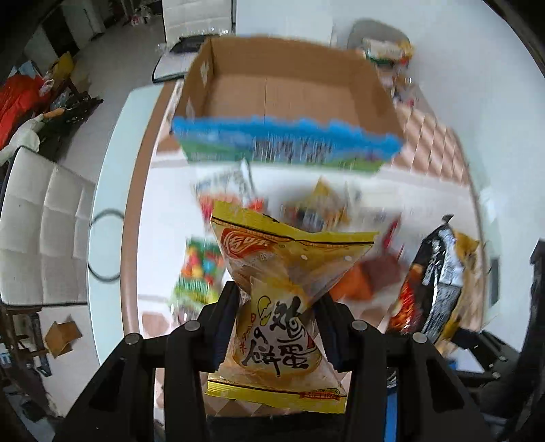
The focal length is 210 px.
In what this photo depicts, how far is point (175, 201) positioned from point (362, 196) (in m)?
0.312

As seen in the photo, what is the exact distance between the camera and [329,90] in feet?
1.255

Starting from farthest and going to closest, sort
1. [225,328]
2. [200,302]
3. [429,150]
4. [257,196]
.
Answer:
[429,150] > [257,196] > [200,302] > [225,328]

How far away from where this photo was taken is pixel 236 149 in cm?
27.9

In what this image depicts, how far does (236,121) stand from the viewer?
0.220 meters

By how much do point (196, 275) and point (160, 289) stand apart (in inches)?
2.79

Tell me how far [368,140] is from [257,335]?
0.870 feet

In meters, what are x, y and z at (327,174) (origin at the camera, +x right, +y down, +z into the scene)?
(0.090, -0.095, 0.339)

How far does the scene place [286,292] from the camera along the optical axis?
0.092 metres

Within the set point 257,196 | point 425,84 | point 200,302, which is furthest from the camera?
point 425,84

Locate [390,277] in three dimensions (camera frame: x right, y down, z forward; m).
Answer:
(0.202, 0.082, 0.318)

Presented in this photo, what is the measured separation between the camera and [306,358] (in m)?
0.090

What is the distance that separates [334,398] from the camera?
8.3 cm

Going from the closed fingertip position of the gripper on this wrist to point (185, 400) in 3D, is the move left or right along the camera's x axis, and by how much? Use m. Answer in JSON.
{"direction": "left", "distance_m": 0.024}

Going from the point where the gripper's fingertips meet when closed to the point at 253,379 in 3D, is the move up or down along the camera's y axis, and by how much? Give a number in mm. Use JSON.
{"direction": "down", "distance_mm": 43}

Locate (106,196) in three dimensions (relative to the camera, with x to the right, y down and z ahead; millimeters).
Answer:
(-306, -63, 290)

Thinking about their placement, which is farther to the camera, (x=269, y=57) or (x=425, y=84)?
(x=425, y=84)

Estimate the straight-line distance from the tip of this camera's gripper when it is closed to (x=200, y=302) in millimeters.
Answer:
170

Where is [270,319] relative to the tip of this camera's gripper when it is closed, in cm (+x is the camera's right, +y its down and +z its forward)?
(-0.1, 0.7, -3.9)

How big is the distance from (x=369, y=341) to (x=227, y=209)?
0.081 meters

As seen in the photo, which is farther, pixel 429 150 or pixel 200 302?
pixel 429 150

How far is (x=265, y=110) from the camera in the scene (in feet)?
1.144

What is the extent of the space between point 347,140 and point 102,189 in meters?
0.425

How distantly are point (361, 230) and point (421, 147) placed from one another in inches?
12.38

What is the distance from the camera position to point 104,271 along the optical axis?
0.267 metres

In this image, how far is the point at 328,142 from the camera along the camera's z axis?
26.0 centimetres

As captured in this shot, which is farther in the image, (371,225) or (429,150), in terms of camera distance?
(429,150)
